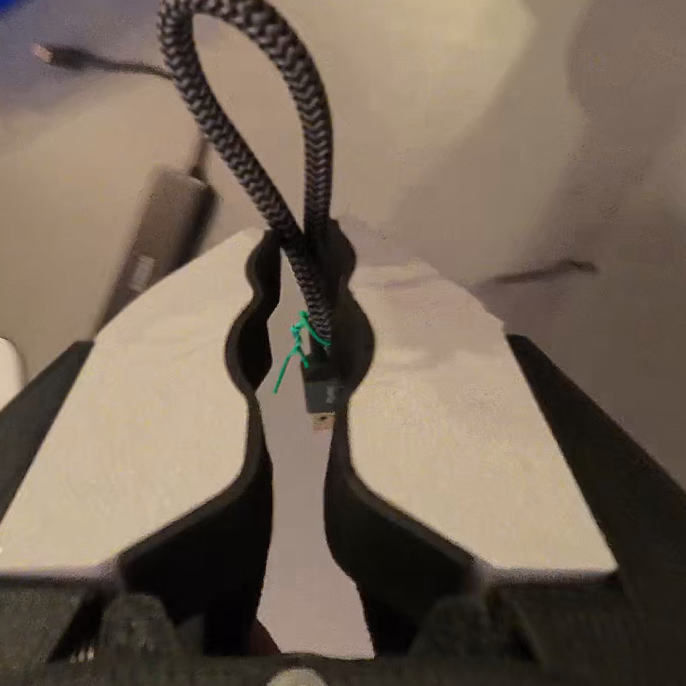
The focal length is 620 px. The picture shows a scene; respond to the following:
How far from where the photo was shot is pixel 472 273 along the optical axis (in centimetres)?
27.5

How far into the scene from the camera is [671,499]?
75 millimetres

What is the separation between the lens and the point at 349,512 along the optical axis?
2.87 inches

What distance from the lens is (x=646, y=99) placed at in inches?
10.15

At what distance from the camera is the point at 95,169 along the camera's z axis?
0.371m

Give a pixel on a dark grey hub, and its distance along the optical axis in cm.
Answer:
(163, 231), 32.9 cm

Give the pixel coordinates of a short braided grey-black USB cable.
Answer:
[242, 103]

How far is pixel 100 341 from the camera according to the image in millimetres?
91

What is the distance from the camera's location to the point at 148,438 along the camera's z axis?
0.253ft
